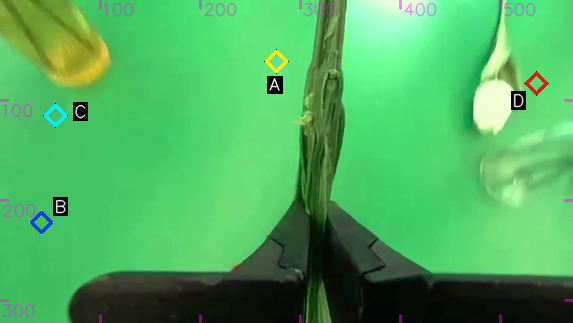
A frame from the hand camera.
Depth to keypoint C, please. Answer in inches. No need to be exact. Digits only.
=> 11
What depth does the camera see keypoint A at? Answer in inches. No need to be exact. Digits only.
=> 12
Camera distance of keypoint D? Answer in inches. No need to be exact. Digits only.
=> 13
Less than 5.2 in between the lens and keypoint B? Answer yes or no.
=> no
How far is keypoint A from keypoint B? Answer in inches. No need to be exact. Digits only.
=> 10
